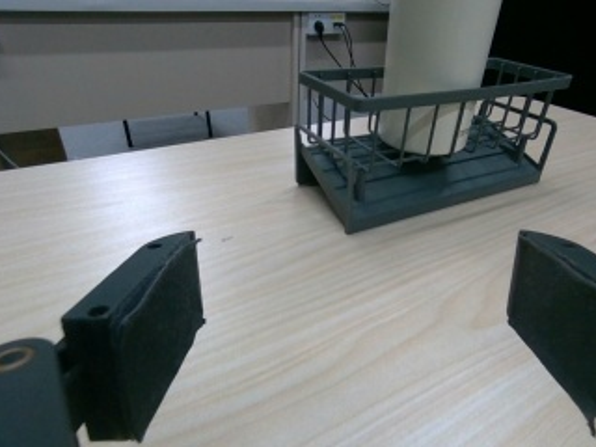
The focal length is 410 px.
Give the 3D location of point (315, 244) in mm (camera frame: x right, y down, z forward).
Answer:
(13, 16, 298)

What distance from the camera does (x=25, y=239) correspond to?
0.300 metres

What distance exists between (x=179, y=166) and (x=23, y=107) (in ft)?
4.203

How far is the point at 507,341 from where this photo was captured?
0.720 feet

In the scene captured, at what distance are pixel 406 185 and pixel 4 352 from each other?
12.39 inches

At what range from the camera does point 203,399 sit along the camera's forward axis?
0.190 m

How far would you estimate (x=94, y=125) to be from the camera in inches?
95.18

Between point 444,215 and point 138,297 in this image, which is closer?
point 138,297

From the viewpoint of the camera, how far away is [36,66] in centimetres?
133.4

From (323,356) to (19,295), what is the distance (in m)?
0.185

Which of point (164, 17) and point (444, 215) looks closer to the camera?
point (444, 215)

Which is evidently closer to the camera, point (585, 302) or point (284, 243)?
point (585, 302)

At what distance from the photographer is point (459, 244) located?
30.1cm

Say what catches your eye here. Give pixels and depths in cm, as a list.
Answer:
- basket (414, 176): 35.1 cm
- tumbler (436, 64): 28.9 cm

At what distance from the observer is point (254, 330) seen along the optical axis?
226 mm

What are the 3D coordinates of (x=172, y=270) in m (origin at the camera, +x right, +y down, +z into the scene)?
(-0.026, 0.010, 0.087)

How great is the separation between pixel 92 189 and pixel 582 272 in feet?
1.242

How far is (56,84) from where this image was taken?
1.381 meters
